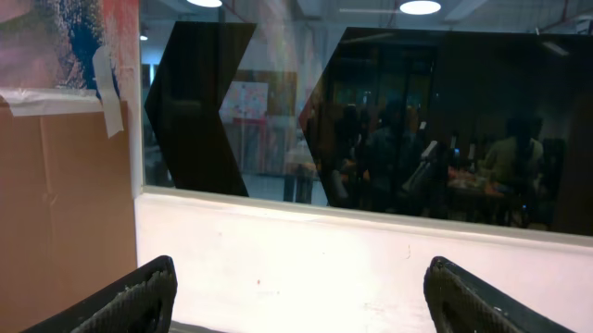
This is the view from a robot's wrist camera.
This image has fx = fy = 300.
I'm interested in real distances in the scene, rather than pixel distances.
range the point at (96, 112) to the point at (326, 108) ... 49.9 cm
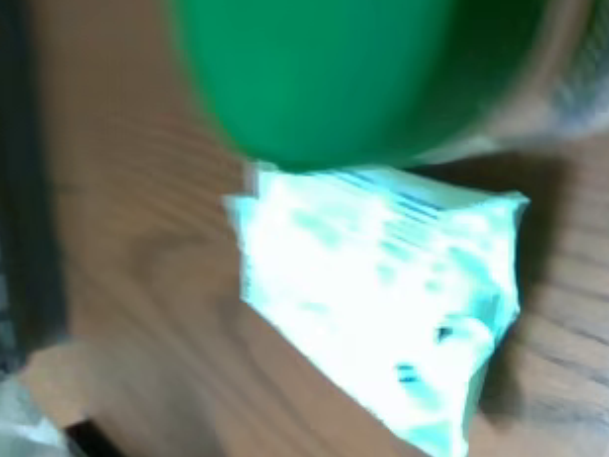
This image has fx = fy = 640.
range the point at (14, 242) to the point at (269, 70) ... 41.1 cm
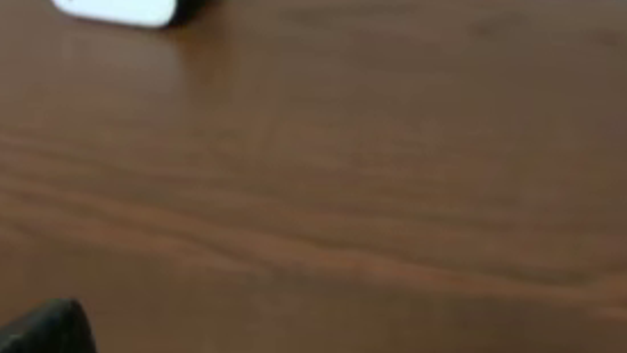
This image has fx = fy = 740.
range the point at (527, 226) to the point at (251, 190) ... 13.7 cm
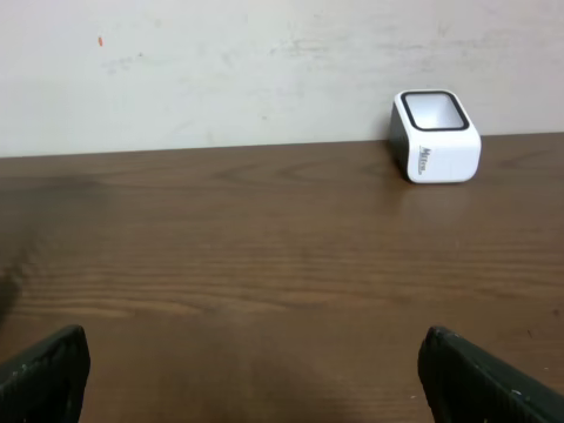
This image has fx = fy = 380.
range the point at (333, 283) to the point at (463, 270) ... 12.3 cm
